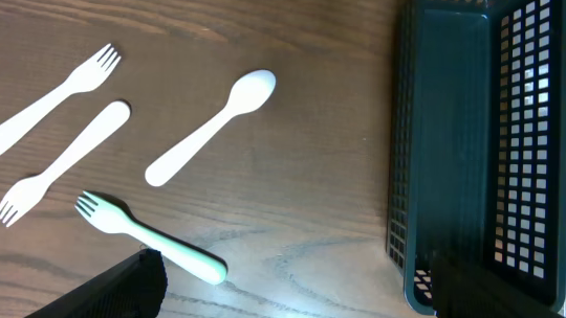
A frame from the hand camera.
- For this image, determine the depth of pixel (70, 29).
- 333 mm
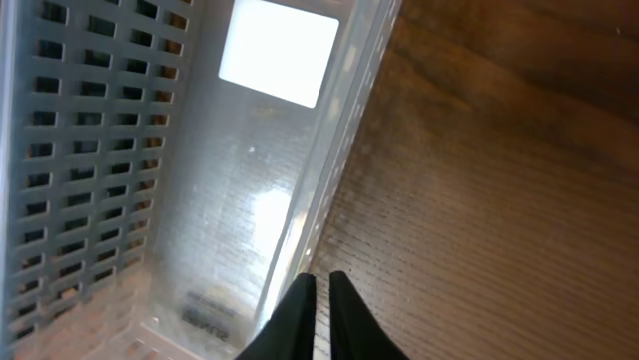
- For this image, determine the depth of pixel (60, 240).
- 155 mm
